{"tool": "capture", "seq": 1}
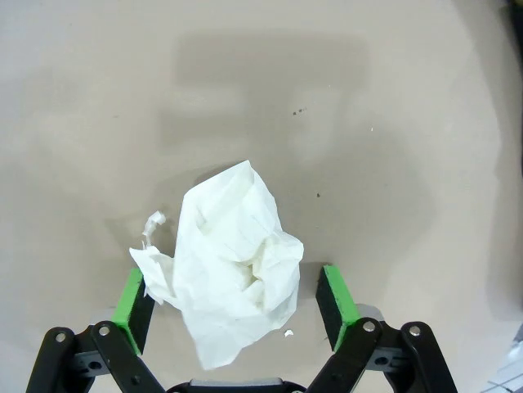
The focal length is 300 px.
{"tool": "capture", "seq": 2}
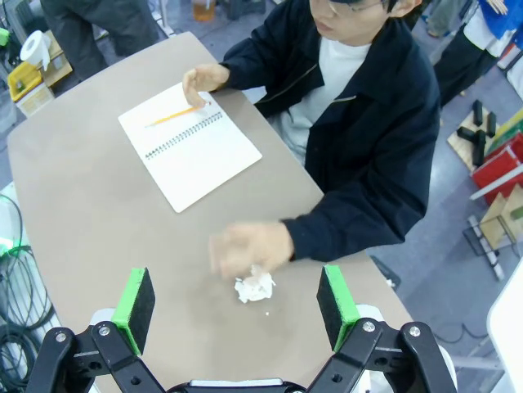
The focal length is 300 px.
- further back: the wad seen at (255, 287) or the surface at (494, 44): The surface at (494, 44)
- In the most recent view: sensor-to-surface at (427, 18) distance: 2215 mm
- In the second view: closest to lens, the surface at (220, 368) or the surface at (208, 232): The surface at (220, 368)
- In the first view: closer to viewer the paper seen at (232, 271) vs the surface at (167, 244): The paper seen at (232, 271)
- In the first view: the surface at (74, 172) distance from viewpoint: 120 mm
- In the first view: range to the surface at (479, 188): 131 mm
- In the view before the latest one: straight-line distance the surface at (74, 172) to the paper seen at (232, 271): 88 mm
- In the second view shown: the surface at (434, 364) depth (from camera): 71 mm
